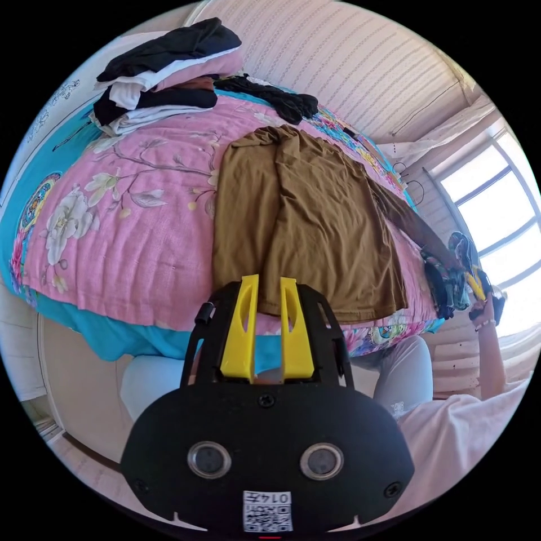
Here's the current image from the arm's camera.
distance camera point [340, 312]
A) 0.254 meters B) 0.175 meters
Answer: A
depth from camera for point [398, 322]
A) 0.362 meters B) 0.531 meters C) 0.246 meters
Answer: A
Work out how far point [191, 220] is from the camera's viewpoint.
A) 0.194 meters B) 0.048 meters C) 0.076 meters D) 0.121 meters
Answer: A
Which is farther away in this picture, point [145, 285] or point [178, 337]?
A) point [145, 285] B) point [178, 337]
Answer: B
